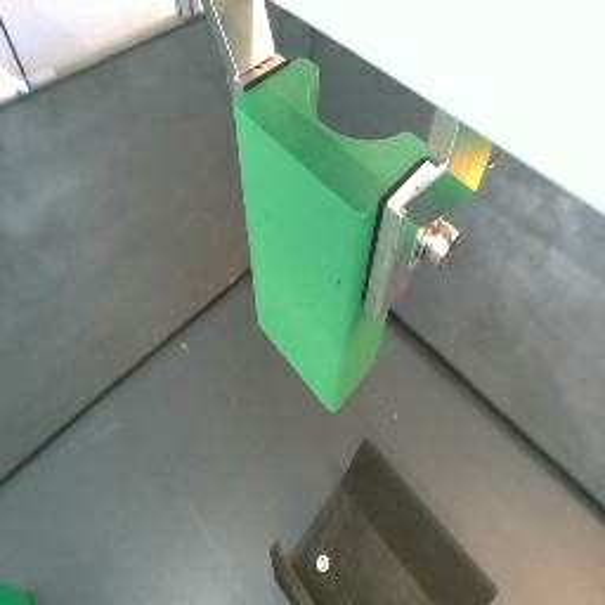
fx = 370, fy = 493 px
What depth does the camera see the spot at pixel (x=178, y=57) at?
About 0.394 m.
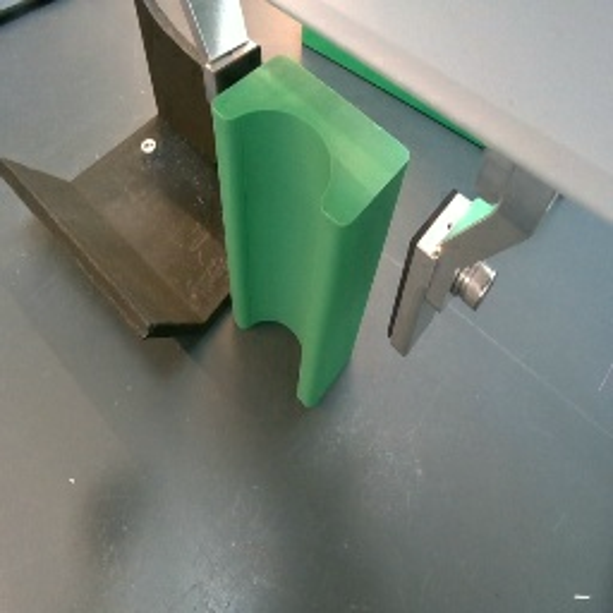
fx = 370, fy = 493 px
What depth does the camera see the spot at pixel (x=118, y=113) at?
About 0.271 m.
